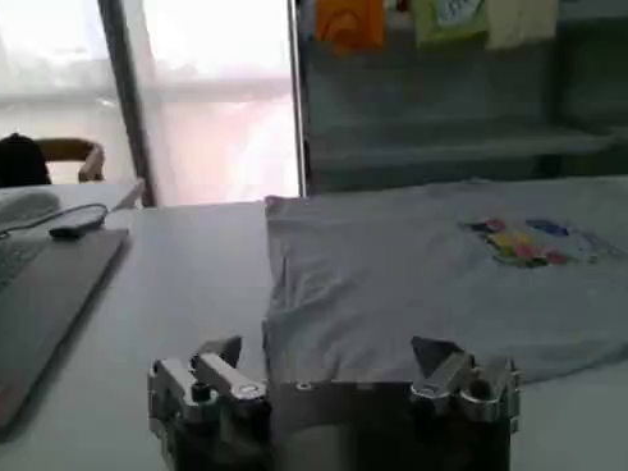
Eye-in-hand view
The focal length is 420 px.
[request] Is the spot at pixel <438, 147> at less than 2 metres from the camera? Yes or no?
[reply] Yes
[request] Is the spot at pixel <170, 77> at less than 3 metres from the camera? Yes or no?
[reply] Yes
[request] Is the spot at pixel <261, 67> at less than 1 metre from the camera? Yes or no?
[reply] No
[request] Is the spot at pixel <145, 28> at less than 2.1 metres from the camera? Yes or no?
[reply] Yes
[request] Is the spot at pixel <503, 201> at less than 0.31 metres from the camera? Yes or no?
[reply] No
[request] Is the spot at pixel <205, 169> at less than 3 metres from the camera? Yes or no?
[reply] Yes
